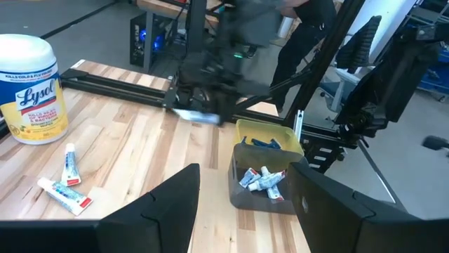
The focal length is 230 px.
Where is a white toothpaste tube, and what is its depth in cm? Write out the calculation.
Position in the image: (72, 199)
Endpoints: (40, 178), (85, 208)
Size in the image = sqrt((85 - 40)^2 + (208 - 178)^2) = 54 px
Physical size: about 10.5 cm
Distance = focal length * physical size / size in the image = 230 * 10.5 / 54 = 44.7 cm
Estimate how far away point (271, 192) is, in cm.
55.9
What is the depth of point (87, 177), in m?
0.482
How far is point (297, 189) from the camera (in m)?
0.095
